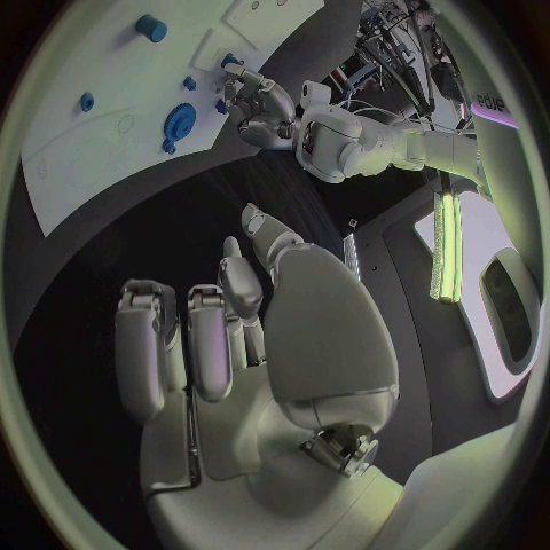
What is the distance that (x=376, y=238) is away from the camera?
7.169 ft

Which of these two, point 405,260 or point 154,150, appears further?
point 405,260

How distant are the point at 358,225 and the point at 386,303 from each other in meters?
1.595

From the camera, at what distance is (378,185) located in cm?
215.1

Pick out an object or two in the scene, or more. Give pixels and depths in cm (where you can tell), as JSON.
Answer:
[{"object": "board", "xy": [81, 150]}, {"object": "gear", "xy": [178, 118], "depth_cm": 17.5}]

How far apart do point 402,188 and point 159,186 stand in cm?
334.1

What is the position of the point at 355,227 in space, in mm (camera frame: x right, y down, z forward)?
(1665, -732, 2702)

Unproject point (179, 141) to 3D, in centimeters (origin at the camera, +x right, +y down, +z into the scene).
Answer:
(-18.6, -21.7, 23.7)

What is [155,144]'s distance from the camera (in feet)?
0.611

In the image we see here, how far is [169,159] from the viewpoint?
25.5cm

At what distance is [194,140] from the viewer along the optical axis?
0.275m

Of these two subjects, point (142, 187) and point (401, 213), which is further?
point (401, 213)

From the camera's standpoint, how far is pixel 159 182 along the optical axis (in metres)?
0.281

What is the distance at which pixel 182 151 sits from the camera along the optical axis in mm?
272

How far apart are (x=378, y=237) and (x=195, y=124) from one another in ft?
8.965

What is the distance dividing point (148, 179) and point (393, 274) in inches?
90.22

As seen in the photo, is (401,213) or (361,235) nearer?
(401,213)

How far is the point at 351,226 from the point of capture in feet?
8.929
